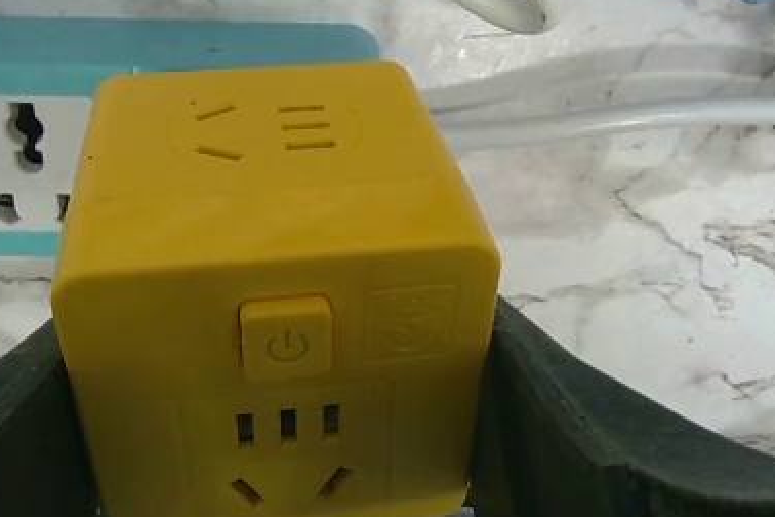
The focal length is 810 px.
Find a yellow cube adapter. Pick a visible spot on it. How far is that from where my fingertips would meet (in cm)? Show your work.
Where the fingertips would meet: at (304, 314), depth ≈ 14.9 cm
Yellow cube adapter: at (279, 296), depth ≈ 10.5 cm
Ahead = object depth − fingertip depth = 10.5 − 14.9 = -4.4 cm
Right of the fingertips ≈ -0.2 cm
Down from the fingertips ≈ -0.8 cm
Distance = √(ahead² + right² + down²) = √((-4.4)² + (-0.2)² + (-0.8)²) = 4.5 cm
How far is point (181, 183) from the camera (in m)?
0.12
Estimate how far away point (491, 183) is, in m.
0.22
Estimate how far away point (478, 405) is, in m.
0.13
